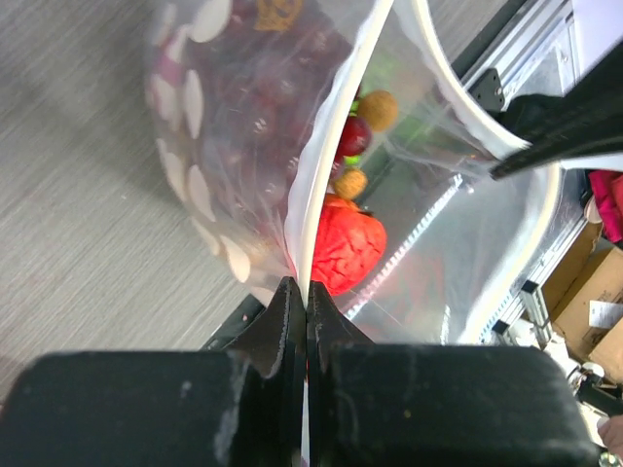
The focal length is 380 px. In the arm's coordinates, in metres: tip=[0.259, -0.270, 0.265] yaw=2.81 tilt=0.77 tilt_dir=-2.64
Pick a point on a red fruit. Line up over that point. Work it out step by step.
Red fruit: pixel (351, 238)
Going straight down, the gripper lands at: (155, 181)
Offset right in the picture ≈ 0.074 m
Offset up in the picture ≈ -0.014 m
Picture right, in the arm's axes = (cos(yaw), sin(yaw)) = (cos(2.81), sin(2.81)) = (-0.946, 0.326)
Picture up, in the arm's axes = (-sin(yaw), cos(yaw)) = (-0.326, -0.946)
Move = offset right × picture right + offset up × picture up = 0.074 × (-0.946, 0.326) + (-0.014) × (-0.326, -0.946) = (-0.065, 0.037) m
Goal = tip + move = (0.259, -0.270) + (-0.065, 0.037) = (0.194, -0.233) m
Distance to move = √((-0.065)² + 0.037²) = 0.075 m
Lined up to begin with (within 0.02 m)? 0.075 ≥ 0.02, so no
